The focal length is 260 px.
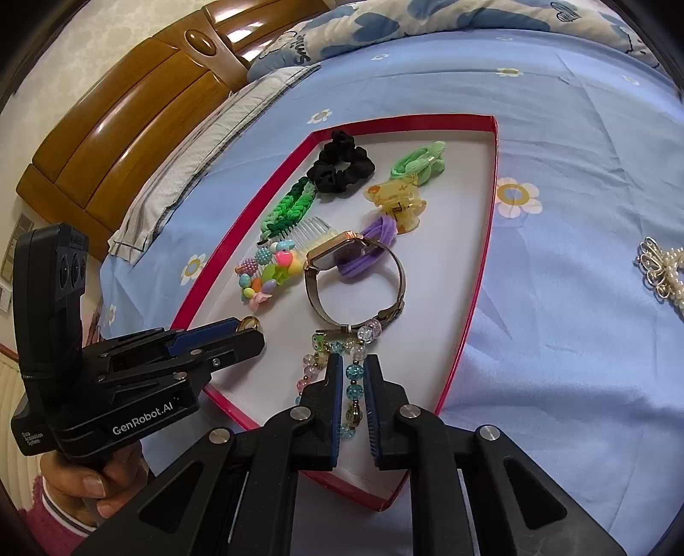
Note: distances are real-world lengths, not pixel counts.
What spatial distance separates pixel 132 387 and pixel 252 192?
28.2cm

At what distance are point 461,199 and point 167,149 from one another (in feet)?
3.233

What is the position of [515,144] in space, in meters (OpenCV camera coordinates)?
(0.153, -0.135, 0.175)

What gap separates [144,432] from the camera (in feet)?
0.239

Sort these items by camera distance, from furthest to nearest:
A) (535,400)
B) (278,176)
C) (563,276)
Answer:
(278,176) > (563,276) > (535,400)

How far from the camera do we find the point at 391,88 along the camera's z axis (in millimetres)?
317

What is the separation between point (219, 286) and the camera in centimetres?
22.4

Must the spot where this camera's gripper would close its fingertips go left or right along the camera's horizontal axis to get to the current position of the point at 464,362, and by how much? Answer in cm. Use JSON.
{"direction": "right", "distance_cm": 5.6}

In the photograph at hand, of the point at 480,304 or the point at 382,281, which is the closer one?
the point at 480,304

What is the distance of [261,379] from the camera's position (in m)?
0.162

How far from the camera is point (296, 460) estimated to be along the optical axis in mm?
63

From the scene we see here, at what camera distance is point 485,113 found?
209 mm

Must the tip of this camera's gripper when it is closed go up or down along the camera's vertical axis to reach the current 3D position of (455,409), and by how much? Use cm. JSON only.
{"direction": "down", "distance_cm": 1.9}

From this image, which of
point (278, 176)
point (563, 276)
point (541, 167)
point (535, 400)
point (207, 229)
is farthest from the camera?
point (207, 229)

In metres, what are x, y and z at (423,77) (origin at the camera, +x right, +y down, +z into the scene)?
(0.119, -0.344, 0.301)

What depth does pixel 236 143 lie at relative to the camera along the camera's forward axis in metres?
0.482

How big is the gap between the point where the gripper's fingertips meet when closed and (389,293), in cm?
5.1

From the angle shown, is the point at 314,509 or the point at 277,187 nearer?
the point at 314,509

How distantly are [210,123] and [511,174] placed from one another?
73.5 cm

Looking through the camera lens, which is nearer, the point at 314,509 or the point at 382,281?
the point at 314,509

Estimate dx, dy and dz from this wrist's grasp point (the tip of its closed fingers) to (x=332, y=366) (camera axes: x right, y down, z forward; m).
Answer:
(-0.008, -0.006, -0.020)

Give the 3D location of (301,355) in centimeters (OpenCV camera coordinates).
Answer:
(-2.9, 3.8, 15.9)

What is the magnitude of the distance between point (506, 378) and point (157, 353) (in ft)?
0.691

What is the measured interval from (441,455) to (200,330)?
6.47 inches

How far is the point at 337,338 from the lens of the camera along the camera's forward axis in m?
0.148

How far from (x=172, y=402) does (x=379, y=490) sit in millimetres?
103

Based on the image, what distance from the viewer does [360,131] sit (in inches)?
9.85
